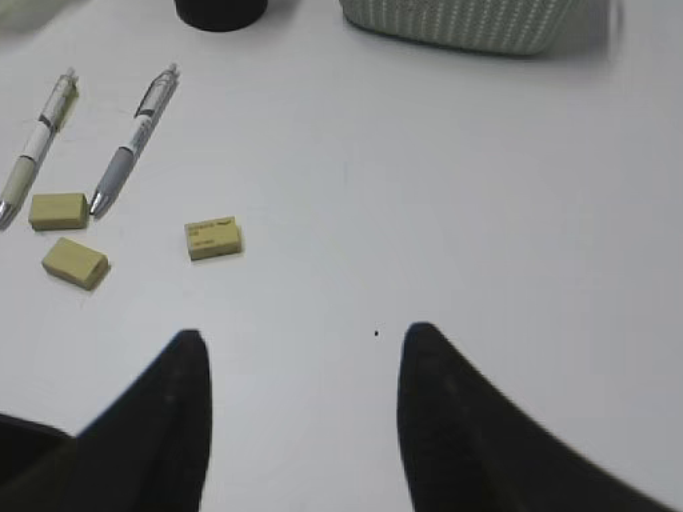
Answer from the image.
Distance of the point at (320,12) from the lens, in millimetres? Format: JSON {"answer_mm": 526}
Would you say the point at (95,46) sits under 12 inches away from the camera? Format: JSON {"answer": false}
